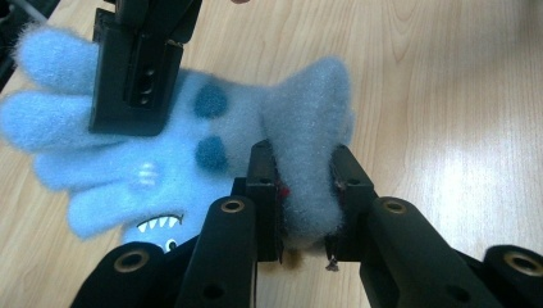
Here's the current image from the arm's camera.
depth reading for the spot at pixel (x=78, y=112) (mm): 101
d(the spot at pixel (x=101, y=173), the spot at pixel (x=158, y=200)) (mm): 36
camera-to-spot at pixel (x=101, y=173) distance (mm): 114
range the spot at pixel (x=40, y=244) to the spot at pixel (x=31, y=162) (mm): 99
the spot at pixel (x=40, y=244) depth from viewpoint (mm): 257
nearer the camera, the spot at pixel (x=158, y=200) or the spot at pixel (x=258, y=17): spot at pixel (x=158, y=200)
deeper object, the spot at pixel (x=31, y=162) vs the spot at pixel (x=346, y=57): spot at pixel (x=31, y=162)
distance from the spot at pixel (x=258, y=17) to the spot at pixel (x=346, y=57) (mm): 112
